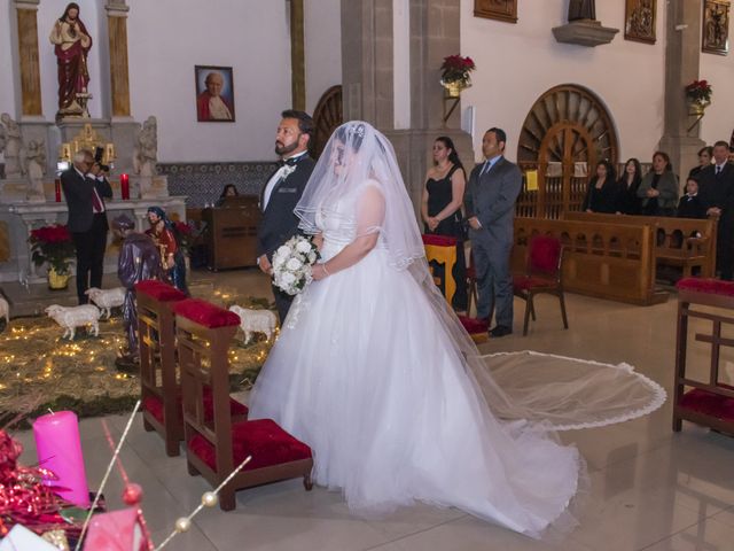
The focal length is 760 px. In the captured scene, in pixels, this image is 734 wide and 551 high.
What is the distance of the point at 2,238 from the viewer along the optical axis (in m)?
10.2

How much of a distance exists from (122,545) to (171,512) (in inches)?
107

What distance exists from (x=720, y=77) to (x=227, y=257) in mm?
9728

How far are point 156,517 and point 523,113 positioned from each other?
30.7 ft

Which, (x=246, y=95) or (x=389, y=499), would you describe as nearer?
(x=389, y=499)

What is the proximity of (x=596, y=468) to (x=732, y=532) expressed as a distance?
77cm

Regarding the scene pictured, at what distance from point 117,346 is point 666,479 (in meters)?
4.53

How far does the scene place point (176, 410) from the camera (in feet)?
13.8

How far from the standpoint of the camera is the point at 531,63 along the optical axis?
37.5ft

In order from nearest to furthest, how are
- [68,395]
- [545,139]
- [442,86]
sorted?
[68,395] < [442,86] < [545,139]

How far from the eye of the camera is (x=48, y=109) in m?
11.6

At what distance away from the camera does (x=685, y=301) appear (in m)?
4.43

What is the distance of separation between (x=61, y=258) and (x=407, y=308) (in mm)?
6481

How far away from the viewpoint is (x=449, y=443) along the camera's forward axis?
3.60 m

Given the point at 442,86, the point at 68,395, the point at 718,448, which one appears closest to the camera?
the point at 718,448

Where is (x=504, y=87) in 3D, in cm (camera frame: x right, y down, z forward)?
(200, -274, 1115)

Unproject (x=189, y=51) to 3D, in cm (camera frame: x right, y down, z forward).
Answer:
(-299, -378, 1286)

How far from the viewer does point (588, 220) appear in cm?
986

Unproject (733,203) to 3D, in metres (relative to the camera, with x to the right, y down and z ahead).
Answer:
(4.50, -0.88, 9.36)

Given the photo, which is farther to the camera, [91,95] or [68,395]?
[91,95]

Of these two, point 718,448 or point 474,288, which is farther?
point 474,288

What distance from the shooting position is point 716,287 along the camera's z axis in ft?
13.9

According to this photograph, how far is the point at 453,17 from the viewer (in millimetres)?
10148
